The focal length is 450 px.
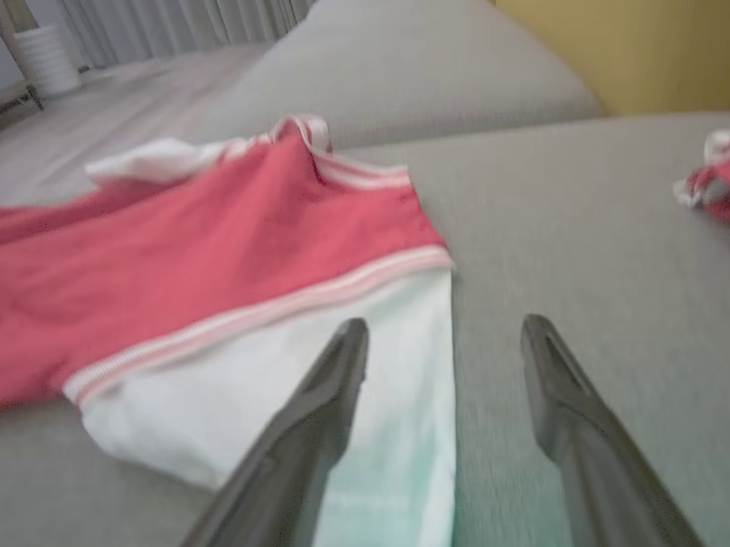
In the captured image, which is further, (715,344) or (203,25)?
(203,25)

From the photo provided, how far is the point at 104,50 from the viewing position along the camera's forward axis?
352.9 cm

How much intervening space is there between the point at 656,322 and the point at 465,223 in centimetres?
11.0

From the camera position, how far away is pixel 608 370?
0.15 meters

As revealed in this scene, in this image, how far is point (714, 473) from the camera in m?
0.12

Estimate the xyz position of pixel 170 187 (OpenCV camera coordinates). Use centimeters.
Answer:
(-12.8, -5.7, 32.4)

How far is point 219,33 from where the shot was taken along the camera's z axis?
3392 millimetres

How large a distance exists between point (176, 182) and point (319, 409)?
28.3cm

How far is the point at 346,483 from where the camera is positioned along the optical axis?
0.459ft

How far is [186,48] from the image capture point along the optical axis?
3.47 m

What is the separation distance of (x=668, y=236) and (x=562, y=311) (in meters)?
0.08

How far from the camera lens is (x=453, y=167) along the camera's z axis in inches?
11.94

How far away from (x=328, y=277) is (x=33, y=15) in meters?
3.66

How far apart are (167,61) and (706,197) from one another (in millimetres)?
3658

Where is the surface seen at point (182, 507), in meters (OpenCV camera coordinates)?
(-0.057, 0.074, 0.147)

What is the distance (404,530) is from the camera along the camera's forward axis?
125mm

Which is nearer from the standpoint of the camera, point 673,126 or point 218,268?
point 218,268

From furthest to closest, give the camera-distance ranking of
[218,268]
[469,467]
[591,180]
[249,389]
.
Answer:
[591,180]
[218,268]
[249,389]
[469,467]

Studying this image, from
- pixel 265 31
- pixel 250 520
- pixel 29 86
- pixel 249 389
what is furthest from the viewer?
pixel 265 31

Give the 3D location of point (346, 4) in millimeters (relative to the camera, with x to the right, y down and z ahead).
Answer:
(-48, -726, 1251)

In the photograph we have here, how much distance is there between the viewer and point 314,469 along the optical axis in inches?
2.97

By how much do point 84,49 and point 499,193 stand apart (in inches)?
164.03

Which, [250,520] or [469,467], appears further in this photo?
[469,467]
